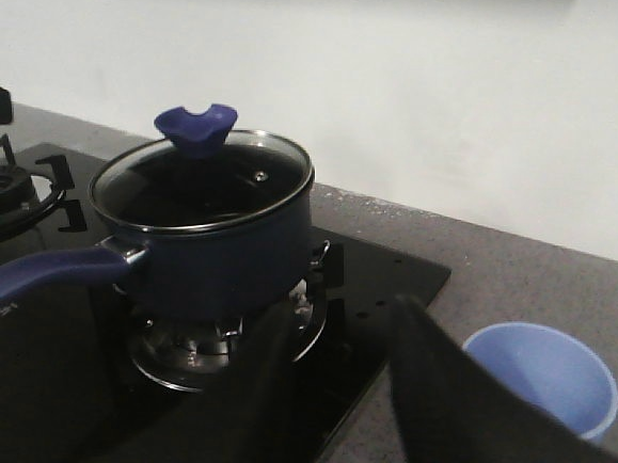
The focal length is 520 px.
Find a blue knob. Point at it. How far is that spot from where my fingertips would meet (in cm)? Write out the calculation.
Where the fingertips would meet: at (348, 337), depth ≈ 11.7 cm
Blue knob: at (194, 128), depth ≈ 39.4 cm
Forward = object depth - fingertip depth = 39.4 - 11.7 = 27.7 cm
Right of the fingertips ≈ -11.4 cm
Down from the fingertips ≈ -8.2 cm
Distance = √(forward² + right² + down²) = √(27.7² + (-11.4)² + (-8.2)²) = 31.1 cm
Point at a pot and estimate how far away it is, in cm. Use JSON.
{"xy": [219, 251], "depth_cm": 35.2}
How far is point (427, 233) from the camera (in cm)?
59.5
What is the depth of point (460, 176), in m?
0.589
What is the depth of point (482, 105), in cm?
53.5
